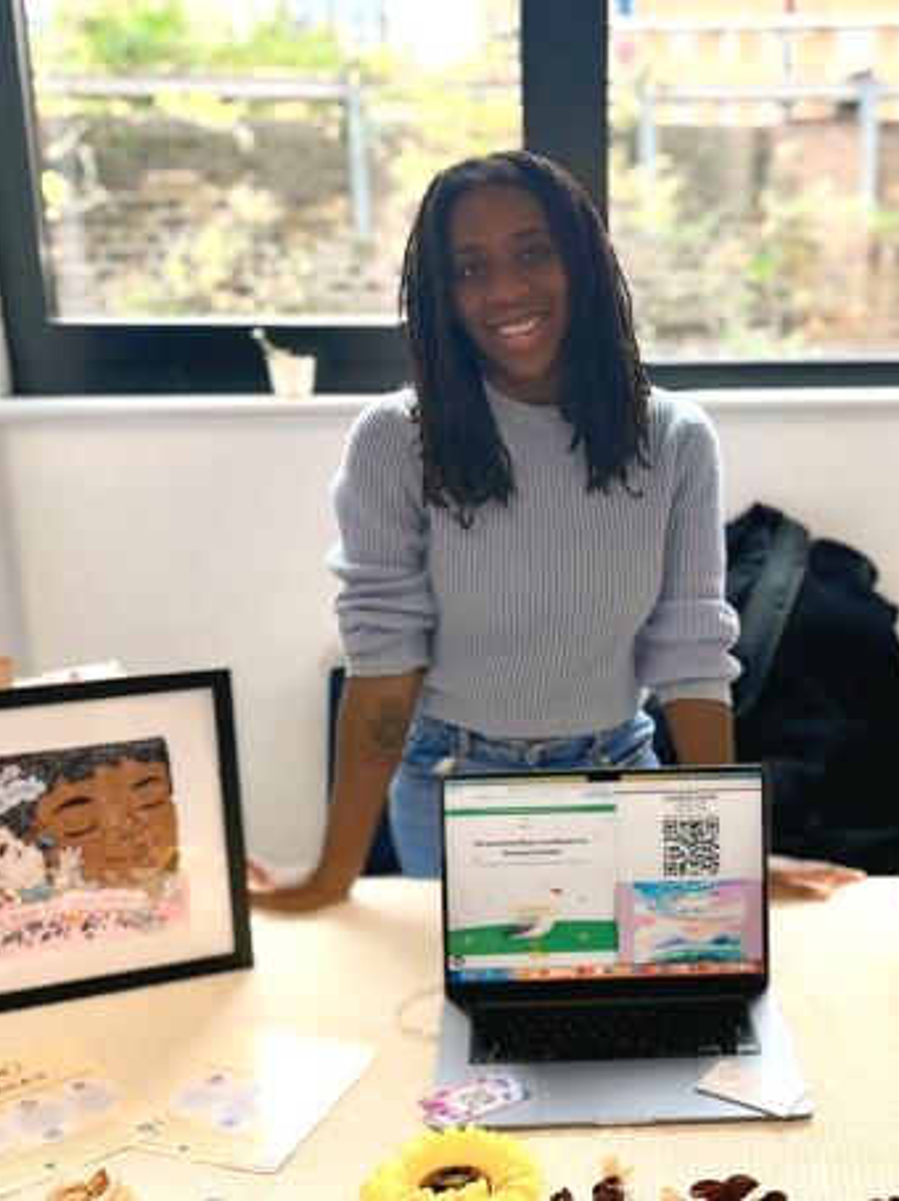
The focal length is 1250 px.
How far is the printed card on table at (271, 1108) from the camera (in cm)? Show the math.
Edge pixels: (140, 1147), (374, 1053)
True size ≈ 19.2 cm
Size in pixels = √((374 − 140)² + (1147 − 1053)²) = 252 px
Depth = focal length × true size ÷ size in pixels = 1250 × 19.2 ÷ 252 = 95.2 cm
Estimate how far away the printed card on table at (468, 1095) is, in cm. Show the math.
Edge pixels: (423, 1119), (525, 1085)
True size ≈ 8.1 cm
Size in pixels = √((525 − 423)² + (1119 − 1085)²) = 108 px
Depth = focal length × true size ÷ size in pixels = 1250 × 8.1 ÷ 108 = 93.8 cm
